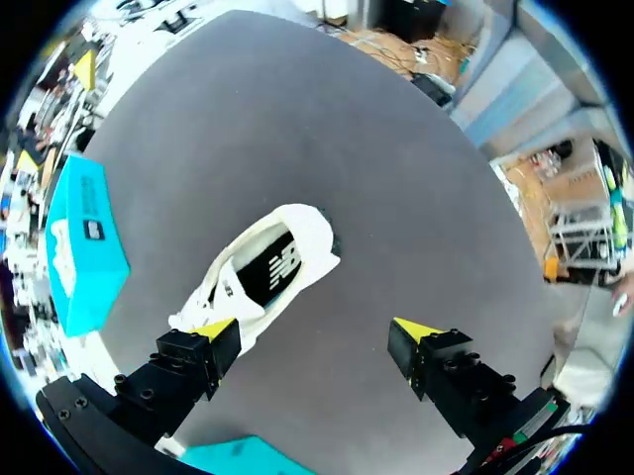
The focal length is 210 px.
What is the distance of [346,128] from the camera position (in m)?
0.277

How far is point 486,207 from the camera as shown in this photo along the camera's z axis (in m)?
0.253

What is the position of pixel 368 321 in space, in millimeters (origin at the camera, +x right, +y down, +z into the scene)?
(70, 106, 261)

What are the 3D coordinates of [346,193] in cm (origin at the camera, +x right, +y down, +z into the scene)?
(4.1, -6.5, 27.2)

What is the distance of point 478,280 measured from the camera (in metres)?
0.249

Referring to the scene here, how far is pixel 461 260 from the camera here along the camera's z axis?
0.254 metres

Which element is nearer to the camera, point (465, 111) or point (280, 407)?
point (280, 407)

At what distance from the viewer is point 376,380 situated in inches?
9.98

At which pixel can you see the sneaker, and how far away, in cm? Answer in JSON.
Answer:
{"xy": [268, 272], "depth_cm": 23.5}

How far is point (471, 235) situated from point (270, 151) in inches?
12.86

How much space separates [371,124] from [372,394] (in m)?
0.415

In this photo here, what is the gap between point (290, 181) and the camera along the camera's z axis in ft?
0.915

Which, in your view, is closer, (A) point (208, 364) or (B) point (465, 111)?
(A) point (208, 364)

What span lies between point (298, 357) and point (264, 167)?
0.276 m

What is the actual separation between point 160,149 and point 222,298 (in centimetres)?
35.3

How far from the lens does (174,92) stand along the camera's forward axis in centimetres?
31.5

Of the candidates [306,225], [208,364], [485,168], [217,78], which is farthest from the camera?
[217,78]

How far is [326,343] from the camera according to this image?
0.863 ft
